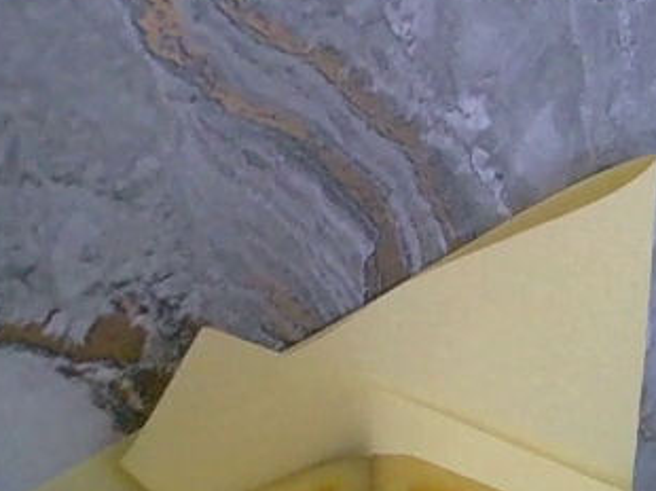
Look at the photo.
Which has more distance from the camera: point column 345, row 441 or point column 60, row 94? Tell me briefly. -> point column 345, row 441
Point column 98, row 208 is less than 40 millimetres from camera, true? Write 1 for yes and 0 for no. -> 0
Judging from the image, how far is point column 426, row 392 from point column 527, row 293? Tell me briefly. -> roughly 20 millimetres
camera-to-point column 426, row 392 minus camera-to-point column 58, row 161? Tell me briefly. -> My estimate is 37 millimetres.
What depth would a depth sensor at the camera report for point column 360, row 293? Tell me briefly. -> I'd say 87 millimetres.
